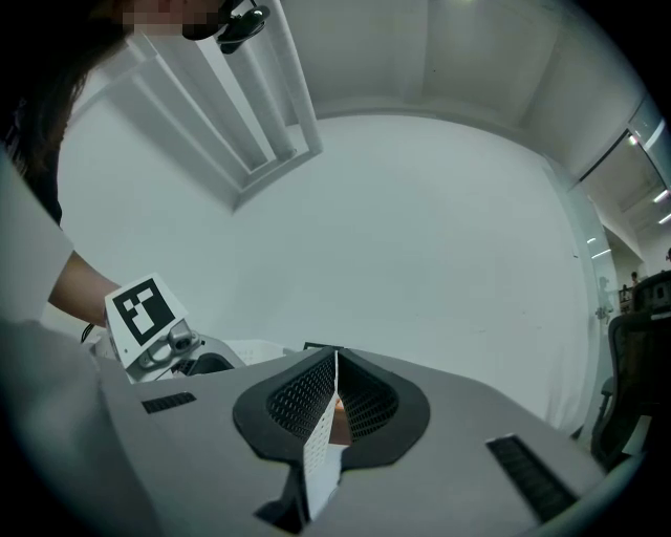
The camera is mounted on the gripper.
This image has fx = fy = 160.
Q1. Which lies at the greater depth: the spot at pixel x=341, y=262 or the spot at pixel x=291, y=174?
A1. spot at pixel x=291, y=174

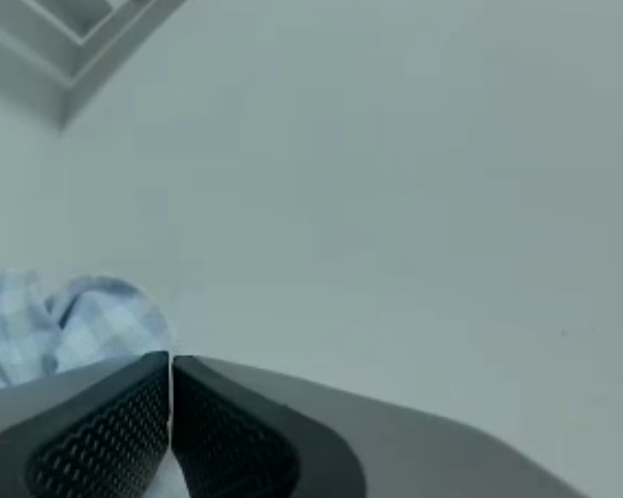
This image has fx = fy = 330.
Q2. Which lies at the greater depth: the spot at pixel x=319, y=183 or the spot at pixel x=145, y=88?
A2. spot at pixel x=145, y=88

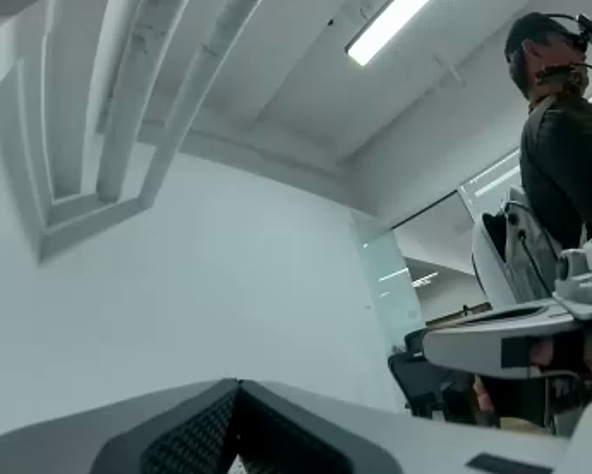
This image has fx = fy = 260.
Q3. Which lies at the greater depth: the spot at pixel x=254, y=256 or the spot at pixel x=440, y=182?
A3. spot at pixel x=440, y=182

